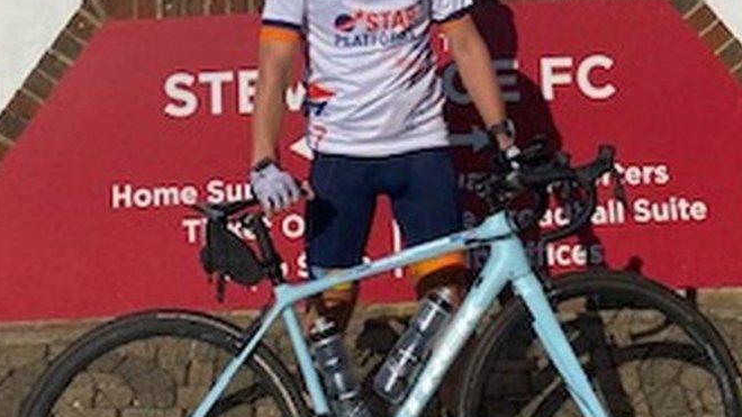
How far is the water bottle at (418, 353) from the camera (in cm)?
327.3
